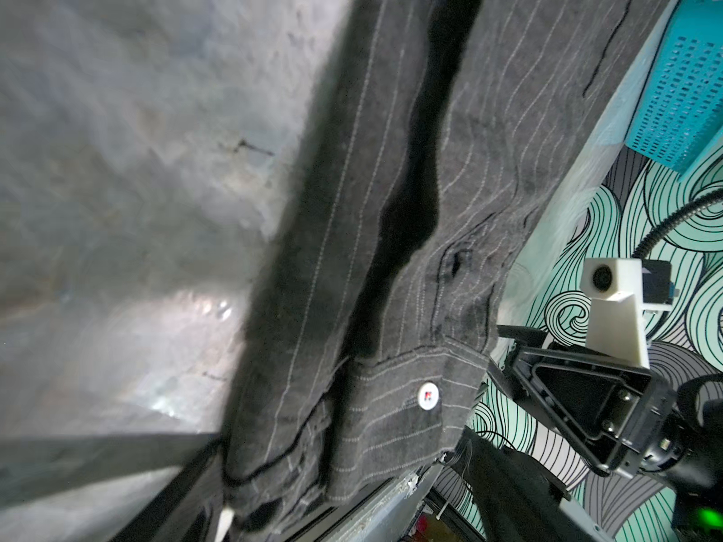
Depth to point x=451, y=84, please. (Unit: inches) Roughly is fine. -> ~3 inches
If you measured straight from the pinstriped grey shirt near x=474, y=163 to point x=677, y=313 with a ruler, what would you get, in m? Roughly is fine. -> ~0.79 meters
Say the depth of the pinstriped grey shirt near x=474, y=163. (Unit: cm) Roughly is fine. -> ~10 centimeters
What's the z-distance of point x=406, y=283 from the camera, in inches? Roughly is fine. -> ~4 inches
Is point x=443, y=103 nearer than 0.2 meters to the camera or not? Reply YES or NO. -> YES
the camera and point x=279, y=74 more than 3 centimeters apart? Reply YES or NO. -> YES
